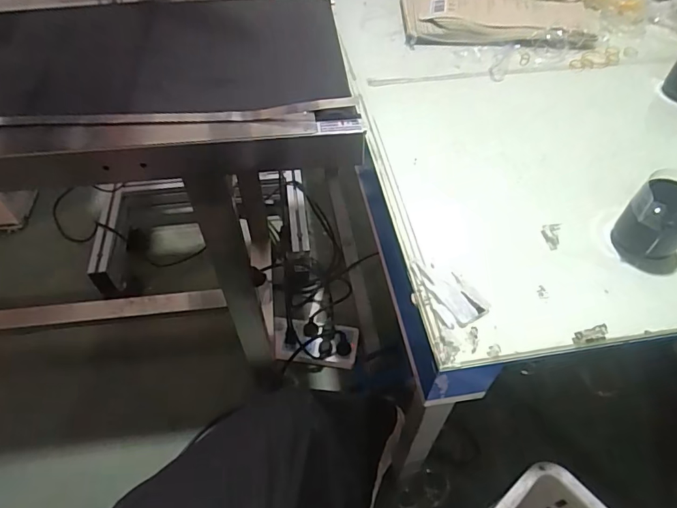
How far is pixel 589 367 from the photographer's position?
1016mm

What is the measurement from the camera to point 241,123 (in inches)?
20.90

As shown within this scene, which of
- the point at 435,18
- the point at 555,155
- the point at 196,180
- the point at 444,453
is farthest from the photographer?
the point at 444,453

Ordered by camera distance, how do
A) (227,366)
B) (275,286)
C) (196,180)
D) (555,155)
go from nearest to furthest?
(196,180) → (555,155) → (227,366) → (275,286)

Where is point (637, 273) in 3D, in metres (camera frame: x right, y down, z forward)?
(0.329, 0.022, 0.513)

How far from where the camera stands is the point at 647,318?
46.9cm

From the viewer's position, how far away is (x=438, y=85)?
0.731 m

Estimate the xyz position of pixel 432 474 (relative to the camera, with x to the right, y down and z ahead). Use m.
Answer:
(0.186, 0.435, 0.920)

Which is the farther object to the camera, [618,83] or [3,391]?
[3,391]

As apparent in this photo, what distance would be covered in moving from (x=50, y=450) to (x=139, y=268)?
439mm

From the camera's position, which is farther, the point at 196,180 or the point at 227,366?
the point at 227,366

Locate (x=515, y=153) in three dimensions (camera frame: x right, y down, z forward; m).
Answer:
(0.233, -0.131, 0.617)

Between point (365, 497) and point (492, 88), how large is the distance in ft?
2.349

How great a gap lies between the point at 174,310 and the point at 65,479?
1.252 ft

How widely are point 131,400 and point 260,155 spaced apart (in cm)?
75.1

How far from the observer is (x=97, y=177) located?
0.531m

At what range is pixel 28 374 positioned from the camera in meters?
1.059

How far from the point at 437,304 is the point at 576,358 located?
27.99 inches

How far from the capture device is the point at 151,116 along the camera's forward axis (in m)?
0.528

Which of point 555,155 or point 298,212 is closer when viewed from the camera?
point 555,155

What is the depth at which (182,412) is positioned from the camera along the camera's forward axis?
101.1 cm

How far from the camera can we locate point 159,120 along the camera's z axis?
528 millimetres

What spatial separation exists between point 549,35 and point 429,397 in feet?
2.032
